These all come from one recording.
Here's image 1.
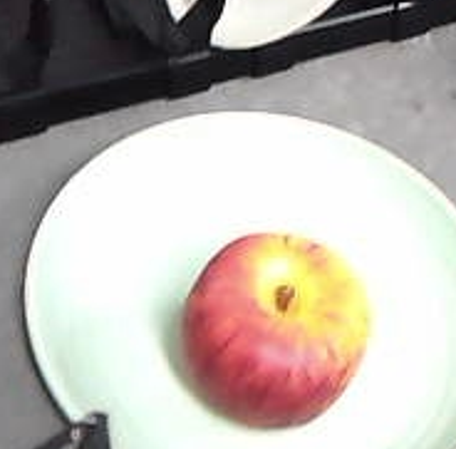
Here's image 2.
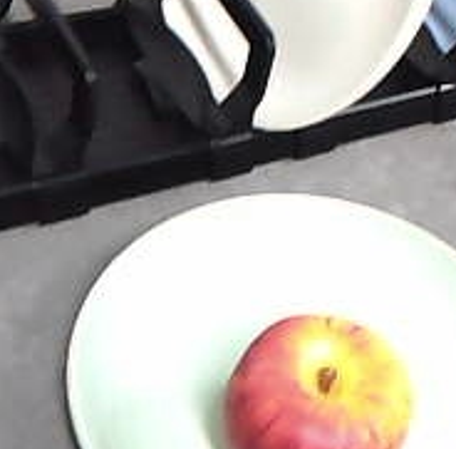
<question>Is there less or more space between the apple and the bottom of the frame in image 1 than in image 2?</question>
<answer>more</answer>
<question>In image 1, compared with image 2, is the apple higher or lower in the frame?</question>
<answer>higher</answer>
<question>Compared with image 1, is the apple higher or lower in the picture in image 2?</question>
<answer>lower</answer>
